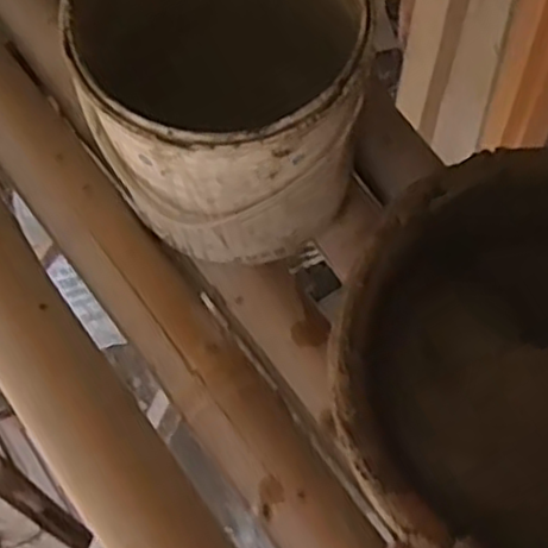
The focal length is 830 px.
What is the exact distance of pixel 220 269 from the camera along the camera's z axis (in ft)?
2.073

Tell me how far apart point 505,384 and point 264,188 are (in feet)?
0.622

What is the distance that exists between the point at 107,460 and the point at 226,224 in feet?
0.572

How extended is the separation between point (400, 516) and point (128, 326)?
0.284 meters

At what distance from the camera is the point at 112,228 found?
0.641 meters

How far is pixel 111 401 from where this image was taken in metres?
0.597

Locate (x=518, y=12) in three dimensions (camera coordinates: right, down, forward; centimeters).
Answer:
(30.3, -32.4, 101.2)

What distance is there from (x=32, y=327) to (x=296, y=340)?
0.618ft

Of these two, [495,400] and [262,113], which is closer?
[495,400]

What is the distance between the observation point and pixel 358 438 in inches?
16.89

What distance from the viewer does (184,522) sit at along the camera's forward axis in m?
0.564

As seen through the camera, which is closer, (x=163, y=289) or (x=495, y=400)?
(x=495, y=400)

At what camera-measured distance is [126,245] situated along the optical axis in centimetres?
63.9

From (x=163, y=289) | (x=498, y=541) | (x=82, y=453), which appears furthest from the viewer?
(x=163, y=289)

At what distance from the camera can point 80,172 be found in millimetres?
662

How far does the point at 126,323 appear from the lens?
0.628m

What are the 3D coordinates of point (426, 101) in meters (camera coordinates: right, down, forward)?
(0.190, -0.216, 1.032)

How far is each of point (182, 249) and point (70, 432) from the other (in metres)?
0.153

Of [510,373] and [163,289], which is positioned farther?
[163,289]

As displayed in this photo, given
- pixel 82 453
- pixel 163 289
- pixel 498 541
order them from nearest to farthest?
1. pixel 498 541
2. pixel 82 453
3. pixel 163 289

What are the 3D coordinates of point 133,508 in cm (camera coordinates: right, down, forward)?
(-9.0, 15.2, 55.2)

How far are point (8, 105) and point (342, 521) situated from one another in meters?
0.412

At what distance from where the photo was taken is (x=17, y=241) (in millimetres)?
668
